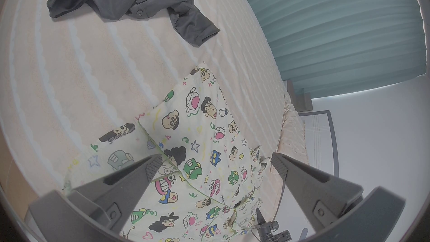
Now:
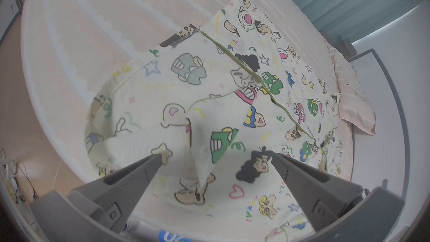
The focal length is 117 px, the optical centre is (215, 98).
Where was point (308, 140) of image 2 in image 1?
[218, 205]
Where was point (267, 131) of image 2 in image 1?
[178, 203]
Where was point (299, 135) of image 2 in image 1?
[209, 203]
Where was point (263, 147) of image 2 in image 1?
[172, 213]
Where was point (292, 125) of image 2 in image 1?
[204, 197]
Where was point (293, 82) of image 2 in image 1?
[220, 160]
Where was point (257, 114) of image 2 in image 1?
[171, 193]
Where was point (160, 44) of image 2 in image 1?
[100, 138]
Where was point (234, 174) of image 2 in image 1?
[147, 226]
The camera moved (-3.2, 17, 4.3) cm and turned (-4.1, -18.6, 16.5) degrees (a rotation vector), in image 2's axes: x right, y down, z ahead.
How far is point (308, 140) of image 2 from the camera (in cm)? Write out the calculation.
In image 1: (218, 205)
Lens distortion: too large to triangulate
Depth ≈ 21.0 cm
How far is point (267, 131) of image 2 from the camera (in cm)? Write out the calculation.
In image 1: (178, 203)
Lens distortion: too large to triangulate
Depth ≈ 17.6 cm
